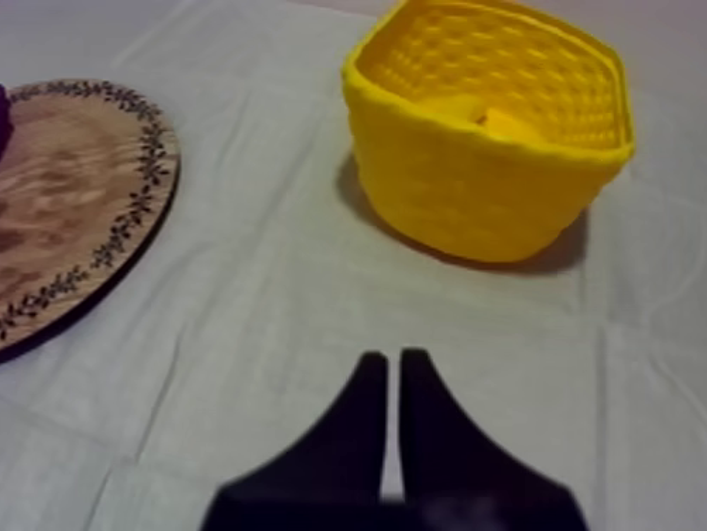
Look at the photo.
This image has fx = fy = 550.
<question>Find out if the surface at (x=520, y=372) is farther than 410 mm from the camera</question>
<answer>no</answer>
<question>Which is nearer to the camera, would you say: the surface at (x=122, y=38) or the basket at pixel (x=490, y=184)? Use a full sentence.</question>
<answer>Looking at the surface at (x=122, y=38) and the basket at pixel (x=490, y=184), what sits nearer the lens is the basket at pixel (x=490, y=184).</answer>
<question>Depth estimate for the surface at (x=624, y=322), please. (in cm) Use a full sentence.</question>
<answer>In camera coordinates, the surface at (x=624, y=322) has a depth of 33.5 cm.</answer>
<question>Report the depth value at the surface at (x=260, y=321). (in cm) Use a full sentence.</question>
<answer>In this image, the depth of the surface at (x=260, y=321) is roughly 31.5 cm.</answer>
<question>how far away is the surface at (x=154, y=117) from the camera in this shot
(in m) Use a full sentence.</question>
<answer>The distance between the lens and the surface at (x=154, y=117) is 0.417 m.</answer>
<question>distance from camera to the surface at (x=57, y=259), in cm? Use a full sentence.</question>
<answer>The estimated depth of the surface at (x=57, y=259) from the camera is 32.1 cm.</answer>
